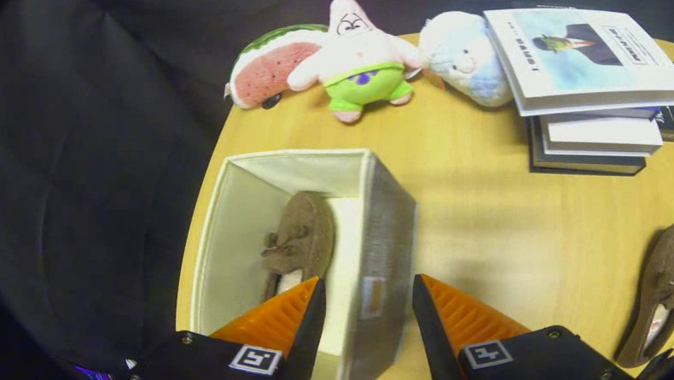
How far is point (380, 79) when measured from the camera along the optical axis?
37.5cm

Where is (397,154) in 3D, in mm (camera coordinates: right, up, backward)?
(89, 61, -408)

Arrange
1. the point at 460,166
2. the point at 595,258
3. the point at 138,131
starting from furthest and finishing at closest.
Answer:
the point at 138,131 > the point at 460,166 > the point at 595,258

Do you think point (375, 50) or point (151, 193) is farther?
point (151, 193)

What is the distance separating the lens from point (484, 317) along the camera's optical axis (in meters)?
0.093

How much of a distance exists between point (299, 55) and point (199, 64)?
1.760ft

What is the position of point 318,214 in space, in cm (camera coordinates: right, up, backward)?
(-2.4, -3.6, -35.7)

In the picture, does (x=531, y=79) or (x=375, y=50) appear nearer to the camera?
(x=531, y=79)

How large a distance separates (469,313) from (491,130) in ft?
1.097

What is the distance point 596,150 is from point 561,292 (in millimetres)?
198

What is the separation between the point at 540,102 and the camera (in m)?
0.200

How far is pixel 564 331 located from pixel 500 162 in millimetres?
315

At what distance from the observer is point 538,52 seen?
0.200m

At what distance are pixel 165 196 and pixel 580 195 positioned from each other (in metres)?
1.124

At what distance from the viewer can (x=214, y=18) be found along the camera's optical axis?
552mm

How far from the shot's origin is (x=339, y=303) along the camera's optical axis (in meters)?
0.357

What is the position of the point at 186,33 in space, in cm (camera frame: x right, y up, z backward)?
(-47.2, 51.1, -62.1)

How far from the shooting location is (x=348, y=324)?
7.01 inches

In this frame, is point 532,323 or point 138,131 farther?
point 138,131

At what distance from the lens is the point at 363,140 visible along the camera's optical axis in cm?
44.6

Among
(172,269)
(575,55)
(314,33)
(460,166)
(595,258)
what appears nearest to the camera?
(575,55)

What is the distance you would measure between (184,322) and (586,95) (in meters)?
0.834

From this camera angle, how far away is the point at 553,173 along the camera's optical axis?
0.920 ft
